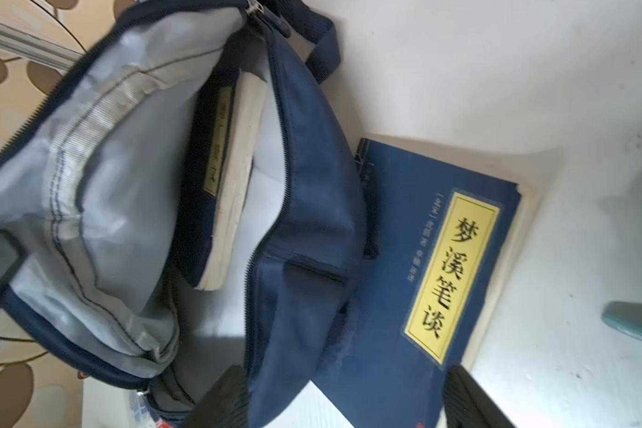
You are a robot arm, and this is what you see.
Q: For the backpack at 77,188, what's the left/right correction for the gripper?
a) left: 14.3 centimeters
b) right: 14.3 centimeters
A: a
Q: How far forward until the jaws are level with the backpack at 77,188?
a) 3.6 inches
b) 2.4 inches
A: a
